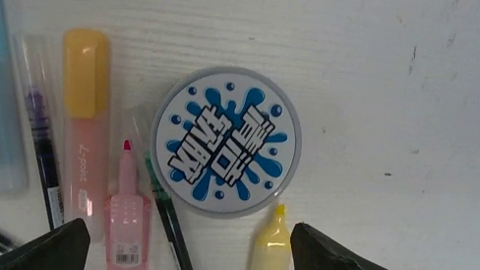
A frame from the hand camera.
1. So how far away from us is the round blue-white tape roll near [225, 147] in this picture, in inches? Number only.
6.3
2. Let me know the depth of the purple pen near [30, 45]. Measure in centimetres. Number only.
20.7
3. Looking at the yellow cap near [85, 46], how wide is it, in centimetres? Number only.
2.4
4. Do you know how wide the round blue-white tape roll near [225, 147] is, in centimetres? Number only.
6.2
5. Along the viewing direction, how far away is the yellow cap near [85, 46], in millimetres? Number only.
197
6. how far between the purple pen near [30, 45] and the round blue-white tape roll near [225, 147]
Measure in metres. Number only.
0.128
